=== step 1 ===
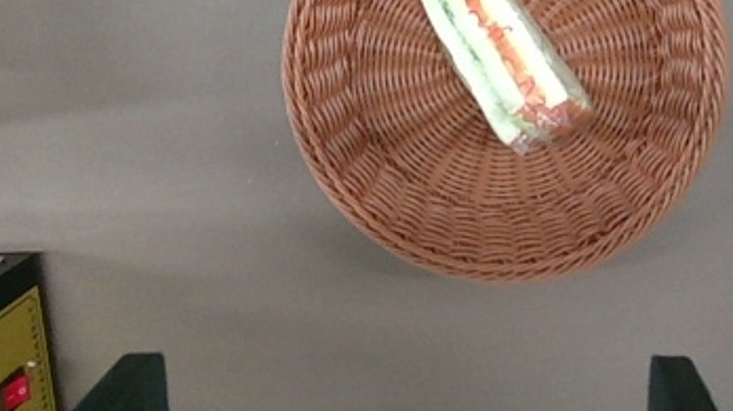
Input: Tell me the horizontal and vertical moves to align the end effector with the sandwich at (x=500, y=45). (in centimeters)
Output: 2.9 cm right, then 3.4 cm up.
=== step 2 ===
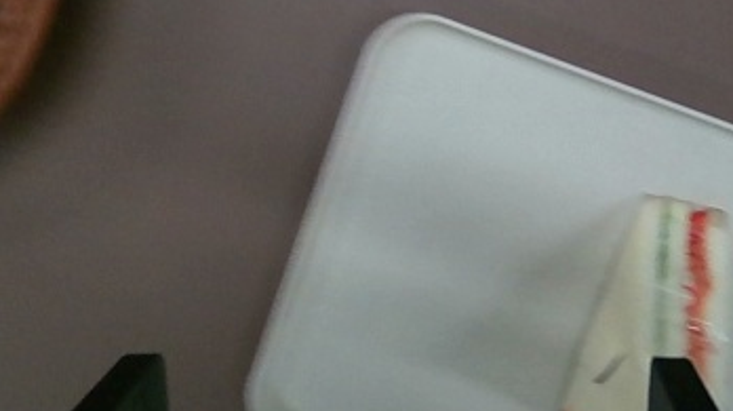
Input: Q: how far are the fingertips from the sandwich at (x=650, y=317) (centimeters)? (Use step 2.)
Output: 30.3 cm.
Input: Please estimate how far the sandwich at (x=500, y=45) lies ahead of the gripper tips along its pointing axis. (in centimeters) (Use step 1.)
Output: 33.0 cm.
